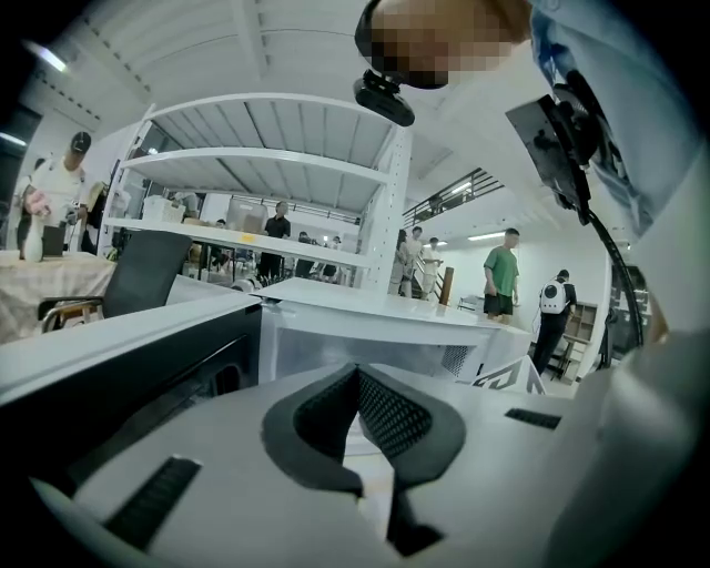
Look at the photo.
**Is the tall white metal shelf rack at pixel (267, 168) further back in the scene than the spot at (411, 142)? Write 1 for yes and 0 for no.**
0

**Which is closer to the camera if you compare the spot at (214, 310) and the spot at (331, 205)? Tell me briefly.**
The spot at (214, 310) is nearer the lens.

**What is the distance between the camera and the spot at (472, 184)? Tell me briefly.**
It's roughly 316.6 cm from the lens.

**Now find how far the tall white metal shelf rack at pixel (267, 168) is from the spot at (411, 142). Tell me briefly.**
Somewhere around 117.2 cm.

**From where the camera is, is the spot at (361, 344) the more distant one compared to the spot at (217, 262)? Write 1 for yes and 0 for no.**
0

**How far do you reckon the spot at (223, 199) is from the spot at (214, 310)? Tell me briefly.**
Straight line: 608.0 cm.

